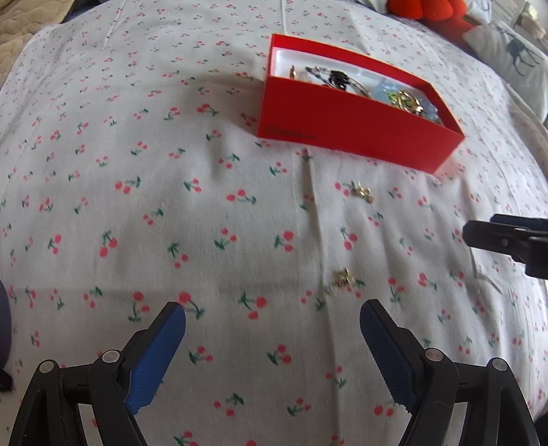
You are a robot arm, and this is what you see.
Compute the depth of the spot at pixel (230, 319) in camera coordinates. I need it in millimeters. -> 126 millimeters.
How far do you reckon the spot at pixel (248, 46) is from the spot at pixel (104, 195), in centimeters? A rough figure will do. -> 25 centimeters.
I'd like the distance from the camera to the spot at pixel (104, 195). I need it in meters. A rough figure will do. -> 0.14 meters.
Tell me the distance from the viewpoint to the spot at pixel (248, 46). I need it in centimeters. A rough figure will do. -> 26 centimeters.
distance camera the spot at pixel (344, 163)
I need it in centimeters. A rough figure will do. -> 19 centimeters.
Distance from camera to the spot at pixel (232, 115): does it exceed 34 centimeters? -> No.
